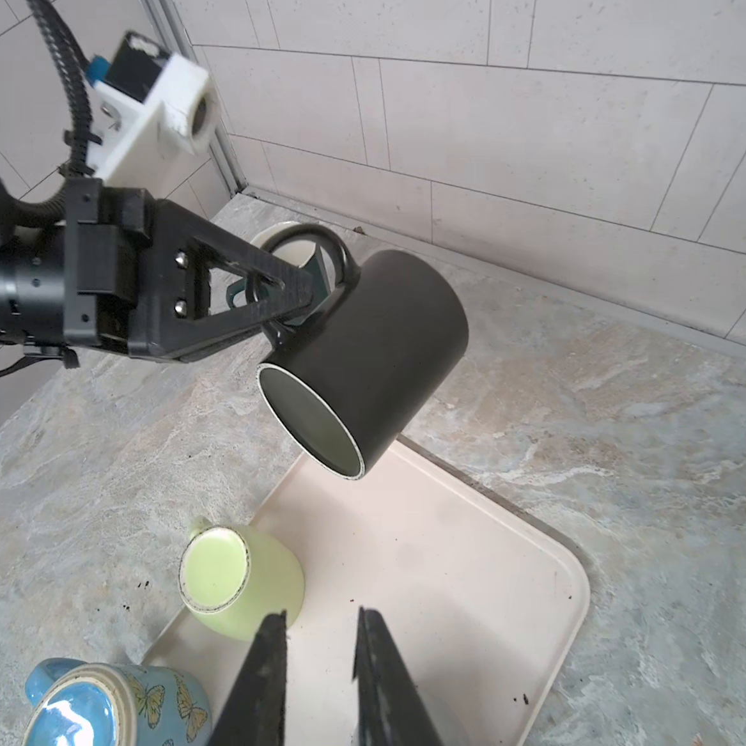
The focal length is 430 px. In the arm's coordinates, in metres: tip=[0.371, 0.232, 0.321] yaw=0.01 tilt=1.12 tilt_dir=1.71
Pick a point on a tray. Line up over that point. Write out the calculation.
Tray: pixel (403, 544)
Where the gripper would land: (411, 703)
Offset right in the picture ≈ 0.008 m
Offset up in the picture ≈ 0.111 m
Picture right, in the arm's axes = (cos(yaw), sin(yaw)) = (cos(0.01), sin(0.01)) = (1.000, 0.010)
Picture up, in the arm's axes = (-sin(yaw), cos(yaw)) = (-0.010, 1.000)
Move = offset right × picture right + offset up × picture up = 0.008 × (1.000, 0.010) + 0.111 × (-0.010, 1.000) = (0.007, 0.111) m
Target = tip + move = (0.371, 0.232) + (0.007, 0.111) = (0.378, 0.343) m
Distance to move = √(0.007² + 0.111²) = 0.111 m
Lined up before the move (within 0.02 m)? 0.111 ≥ 0.02, so no
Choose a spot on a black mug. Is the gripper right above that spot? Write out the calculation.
Black mug: pixel (352, 371)
Where the gripper would land: (411, 703)
Offset right in the picture ≈ 0.004 m
Offset up in the picture ≈ 0.115 m
Picture right, in the arm's axes = (cos(yaw), sin(yaw)) = (cos(0.01), sin(0.01)) = (1.000, 0.010)
Picture up, in the arm's axes = (-sin(yaw), cos(yaw)) = (-0.010, 1.000)
Move = offset right × picture right + offset up × picture up = 0.004 × (1.000, 0.010) + 0.115 × (-0.010, 1.000) = (0.003, 0.115) m
Target = tip + move = (0.371, 0.232) + (0.003, 0.115) = (0.374, 0.347) m
Distance to move = √(0.003² + 0.115²) = 0.115 m
Lined up (within 0.02 m)? 0.115 ≥ 0.02, so no
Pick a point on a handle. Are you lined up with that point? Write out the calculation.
Handle: pixel (318, 233)
Where the gripper would land: (411, 703)
Offset right in the picture ≈ -0.006 m
Offset up in the picture ≈ 0.188 m
Picture right, in the arm's axes = (cos(yaw), sin(yaw)) = (cos(0.01), sin(0.01)) = (1.000, 0.010)
Picture up, in the arm's axes = (-sin(yaw), cos(yaw)) = (-0.010, 1.000)
Move = offset right × picture right + offset up × picture up = -0.006 × (1.000, 0.010) + 0.188 × (-0.010, 1.000) = (-0.008, 0.188) m
Target = tip + move = (0.371, 0.232) + (-0.008, 0.188) = (0.363, 0.420) m
Distance to move = √((-0.008)² + 0.188²) = 0.188 m
Lined up (within 0.02 m)? 0.188 ≥ 0.02, so no
